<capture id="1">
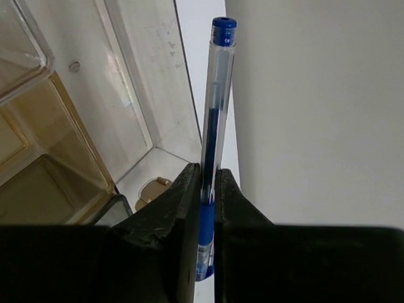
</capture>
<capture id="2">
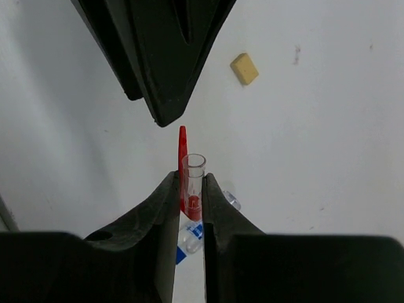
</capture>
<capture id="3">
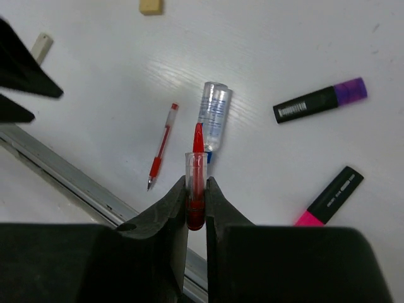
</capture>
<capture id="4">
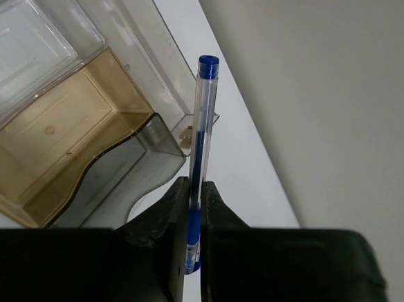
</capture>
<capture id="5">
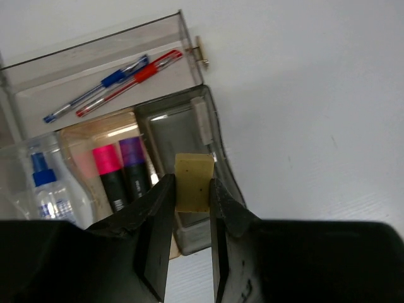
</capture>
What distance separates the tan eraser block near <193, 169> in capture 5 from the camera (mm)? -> 138 millimetres
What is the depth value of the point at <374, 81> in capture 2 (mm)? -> 517 millimetres
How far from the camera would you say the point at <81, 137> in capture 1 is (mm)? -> 157 millimetres
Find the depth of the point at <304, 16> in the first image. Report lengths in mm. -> 284 millimetres
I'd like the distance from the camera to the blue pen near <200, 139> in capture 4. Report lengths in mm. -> 118 millimetres
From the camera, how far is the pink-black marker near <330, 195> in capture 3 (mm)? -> 295 millimetres
